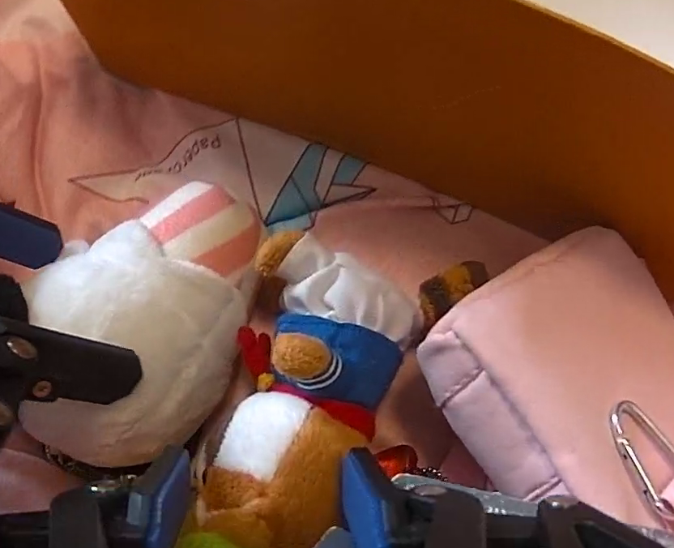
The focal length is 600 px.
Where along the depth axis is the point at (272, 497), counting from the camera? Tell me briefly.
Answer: Relative to the camera, the point at (272, 497) sits at a depth of 151mm.
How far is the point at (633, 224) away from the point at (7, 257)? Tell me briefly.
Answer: As the crow flies, the point at (633, 224) to the point at (7, 257) is 216mm.
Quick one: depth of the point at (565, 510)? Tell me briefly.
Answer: From the viewpoint of this photo, the point at (565, 510) is 86mm away.
